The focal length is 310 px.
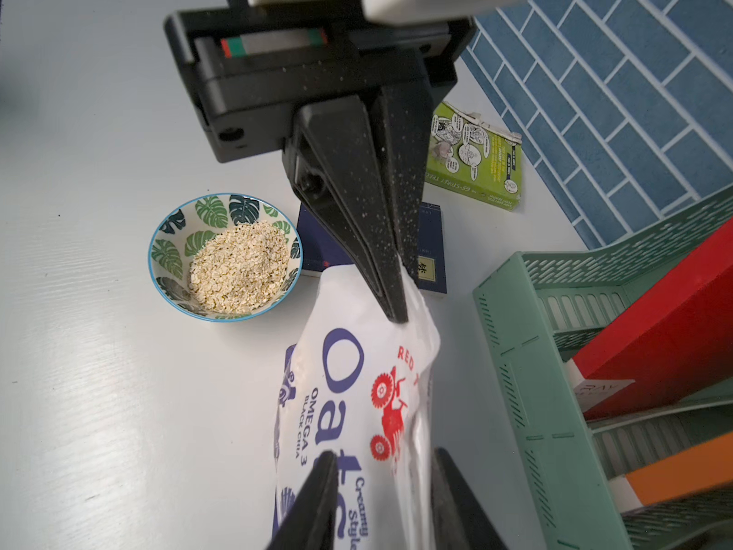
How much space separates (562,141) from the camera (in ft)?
1.712

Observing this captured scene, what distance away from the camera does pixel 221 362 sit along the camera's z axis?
0.951 ft

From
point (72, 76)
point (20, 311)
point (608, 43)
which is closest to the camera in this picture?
point (20, 311)

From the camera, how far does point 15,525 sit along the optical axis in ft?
0.704

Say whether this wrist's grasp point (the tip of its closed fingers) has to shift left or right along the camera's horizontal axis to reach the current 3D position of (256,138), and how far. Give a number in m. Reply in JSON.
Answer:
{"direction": "left", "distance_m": 0.042}

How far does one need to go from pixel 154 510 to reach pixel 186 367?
101mm

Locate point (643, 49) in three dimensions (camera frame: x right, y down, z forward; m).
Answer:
(0.364, -0.276, 0.403)

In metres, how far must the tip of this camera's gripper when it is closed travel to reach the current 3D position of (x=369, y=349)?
0.040

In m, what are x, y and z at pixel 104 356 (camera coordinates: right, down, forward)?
(-0.226, 0.066, 0.272)

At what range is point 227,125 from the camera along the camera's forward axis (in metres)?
0.100

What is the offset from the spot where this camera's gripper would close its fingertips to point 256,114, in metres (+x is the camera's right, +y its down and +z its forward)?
(-0.038, -0.100, 0.006)

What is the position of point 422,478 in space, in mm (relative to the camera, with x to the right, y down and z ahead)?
(16, 56, 88)

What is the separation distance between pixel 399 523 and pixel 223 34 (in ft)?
0.483

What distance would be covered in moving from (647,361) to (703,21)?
0.389m

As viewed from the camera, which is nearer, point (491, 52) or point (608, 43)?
point (608, 43)

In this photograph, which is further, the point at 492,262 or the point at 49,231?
the point at 492,262

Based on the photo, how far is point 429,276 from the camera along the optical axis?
383 mm

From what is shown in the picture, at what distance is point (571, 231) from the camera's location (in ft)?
1.640

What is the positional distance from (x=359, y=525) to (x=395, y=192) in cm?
10.3

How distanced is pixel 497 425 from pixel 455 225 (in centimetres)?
24.9

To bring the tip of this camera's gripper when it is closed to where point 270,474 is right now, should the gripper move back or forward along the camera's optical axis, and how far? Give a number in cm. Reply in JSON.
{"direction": "forward", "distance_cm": 16.6}

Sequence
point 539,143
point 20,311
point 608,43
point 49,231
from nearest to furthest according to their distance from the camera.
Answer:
point 20,311 < point 49,231 < point 608,43 < point 539,143

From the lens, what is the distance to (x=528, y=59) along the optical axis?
0.541m

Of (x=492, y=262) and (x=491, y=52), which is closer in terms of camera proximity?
(x=492, y=262)

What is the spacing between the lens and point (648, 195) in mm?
427

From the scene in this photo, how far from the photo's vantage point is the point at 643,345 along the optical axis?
22.1cm

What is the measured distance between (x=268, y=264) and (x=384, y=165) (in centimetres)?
21.8
